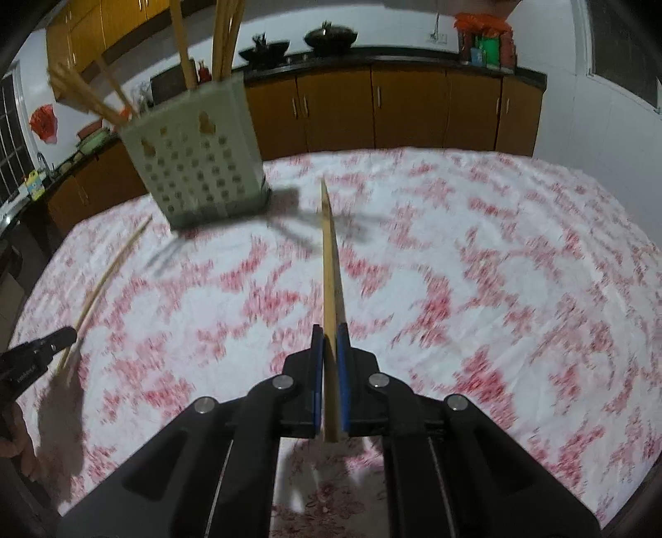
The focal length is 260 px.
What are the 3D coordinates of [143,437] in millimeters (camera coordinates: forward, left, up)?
(107, 125, -112)

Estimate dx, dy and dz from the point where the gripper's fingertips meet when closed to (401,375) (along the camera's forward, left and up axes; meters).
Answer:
(0.001, -0.040, -0.022)

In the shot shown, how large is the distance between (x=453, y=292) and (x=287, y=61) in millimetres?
1480

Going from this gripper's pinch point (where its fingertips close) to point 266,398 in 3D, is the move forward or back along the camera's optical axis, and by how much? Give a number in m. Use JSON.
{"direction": "back", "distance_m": 0.064}

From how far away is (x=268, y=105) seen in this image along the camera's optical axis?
3.578ft

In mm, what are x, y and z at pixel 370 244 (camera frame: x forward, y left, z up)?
(207, -34, 21)

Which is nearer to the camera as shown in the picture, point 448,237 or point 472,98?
point 448,237

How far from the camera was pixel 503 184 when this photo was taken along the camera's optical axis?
0.861ft

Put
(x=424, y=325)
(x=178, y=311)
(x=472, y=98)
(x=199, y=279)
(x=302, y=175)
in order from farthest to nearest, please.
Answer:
(x=472, y=98) → (x=302, y=175) → (x=199, y=279) → (x=178, y=311) → (x=424, y=325)

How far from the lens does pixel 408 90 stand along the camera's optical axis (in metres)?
1.027

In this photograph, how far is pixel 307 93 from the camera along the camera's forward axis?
1.058 meters

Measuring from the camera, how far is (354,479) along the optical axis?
0.094 metres

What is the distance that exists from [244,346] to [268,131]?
4.412 ft

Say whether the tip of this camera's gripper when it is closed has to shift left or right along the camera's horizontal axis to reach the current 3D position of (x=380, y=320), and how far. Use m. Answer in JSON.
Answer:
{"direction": "right", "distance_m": 0.031}

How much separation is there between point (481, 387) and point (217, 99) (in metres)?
0.278

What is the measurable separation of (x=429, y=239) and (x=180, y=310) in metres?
0.215

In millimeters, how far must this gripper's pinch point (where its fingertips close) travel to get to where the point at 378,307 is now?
48

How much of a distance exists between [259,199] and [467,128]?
1.467 meters

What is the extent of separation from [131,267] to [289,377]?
265 mm

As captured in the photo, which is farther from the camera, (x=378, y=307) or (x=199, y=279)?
(x=199, y=279)

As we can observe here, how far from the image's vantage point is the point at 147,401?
12.6 centimetres

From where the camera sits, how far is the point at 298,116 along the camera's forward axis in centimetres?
115.1

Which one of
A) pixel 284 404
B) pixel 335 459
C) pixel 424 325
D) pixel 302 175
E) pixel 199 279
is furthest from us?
pixel 302 175

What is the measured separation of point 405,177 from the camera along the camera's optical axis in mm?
281

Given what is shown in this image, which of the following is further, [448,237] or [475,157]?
[475,157]

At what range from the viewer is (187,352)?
153mm

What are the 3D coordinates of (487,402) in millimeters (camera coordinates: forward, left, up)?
(108, -89, -74)
